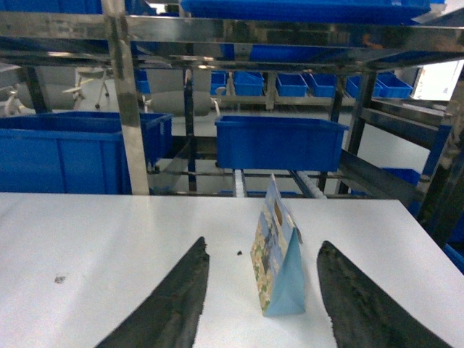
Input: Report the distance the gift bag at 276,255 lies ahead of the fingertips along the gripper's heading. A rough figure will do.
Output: Approximately 19 cm.
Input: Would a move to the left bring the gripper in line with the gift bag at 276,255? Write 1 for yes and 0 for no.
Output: 0
